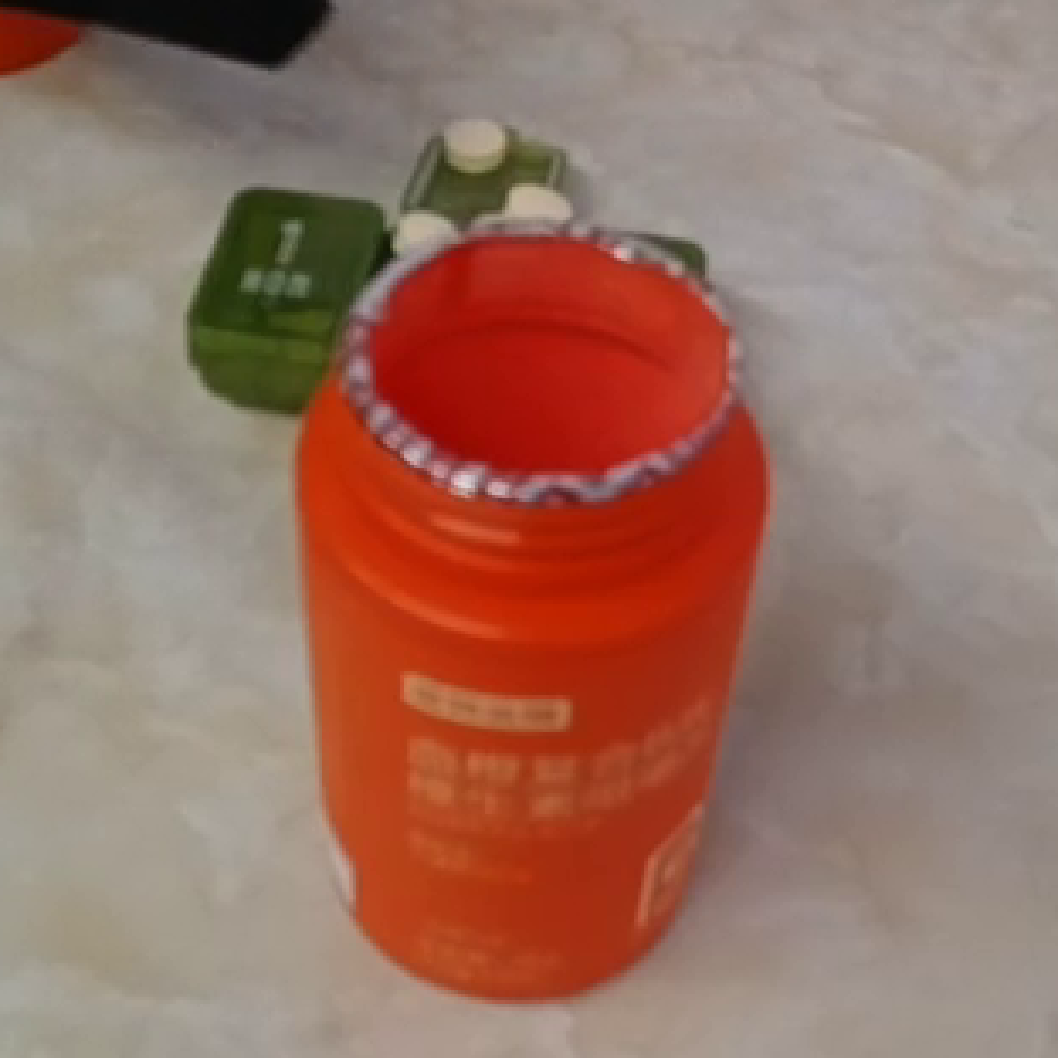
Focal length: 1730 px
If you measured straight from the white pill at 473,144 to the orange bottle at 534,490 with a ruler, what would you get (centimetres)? 19.0 cm
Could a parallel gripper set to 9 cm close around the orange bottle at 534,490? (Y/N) Y
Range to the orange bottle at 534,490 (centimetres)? 16.5 cm
